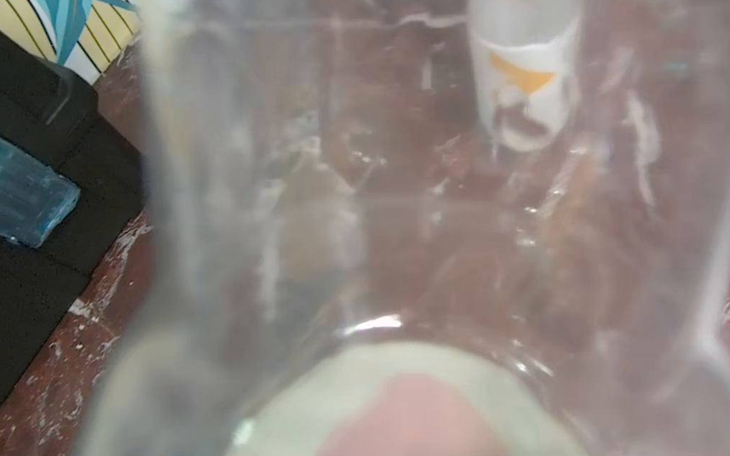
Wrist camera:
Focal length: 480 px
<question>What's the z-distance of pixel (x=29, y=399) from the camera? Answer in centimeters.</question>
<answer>38.8 centimeters</answer>
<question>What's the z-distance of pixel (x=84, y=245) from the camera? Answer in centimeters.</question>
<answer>39.4 centimeters</answer>
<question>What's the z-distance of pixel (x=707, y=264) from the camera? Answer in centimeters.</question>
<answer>28.3 centimeters</answer>
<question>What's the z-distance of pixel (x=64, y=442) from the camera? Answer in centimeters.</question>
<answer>36.5 centimeters</answer>
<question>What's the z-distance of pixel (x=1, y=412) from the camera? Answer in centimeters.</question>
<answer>39.0 centimeters</answer>
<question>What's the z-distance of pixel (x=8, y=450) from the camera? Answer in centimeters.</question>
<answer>37.6 centimeters</answer>
